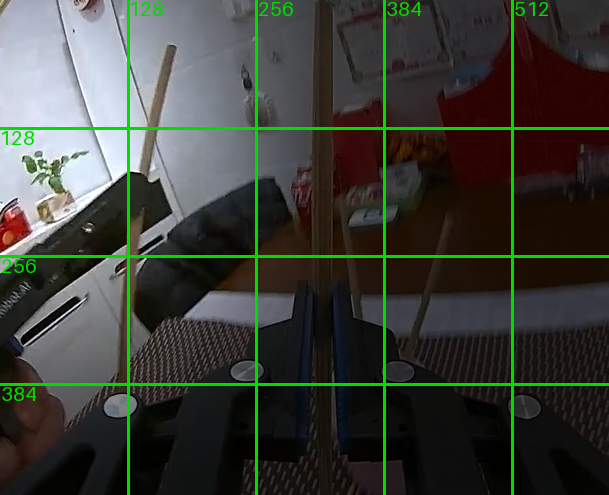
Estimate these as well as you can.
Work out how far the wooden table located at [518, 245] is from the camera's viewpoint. 55.8cm
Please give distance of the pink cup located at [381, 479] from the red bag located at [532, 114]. 68.6cm
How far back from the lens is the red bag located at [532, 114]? 65.7cm
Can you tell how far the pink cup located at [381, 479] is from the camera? 27.0cm
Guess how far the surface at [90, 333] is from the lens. 123.5cm
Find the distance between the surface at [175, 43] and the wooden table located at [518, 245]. 120.7cm
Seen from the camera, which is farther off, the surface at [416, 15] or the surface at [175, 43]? the surface at [175, 43]
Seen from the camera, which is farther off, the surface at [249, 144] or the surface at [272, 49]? the surface at [249, 144]
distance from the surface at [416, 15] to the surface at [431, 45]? 8.4cm
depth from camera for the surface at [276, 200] 101.8cm
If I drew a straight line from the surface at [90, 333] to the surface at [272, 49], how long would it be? 108.9cm
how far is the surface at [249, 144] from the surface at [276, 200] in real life 34.1cm
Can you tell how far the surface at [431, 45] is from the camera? 85.9cm
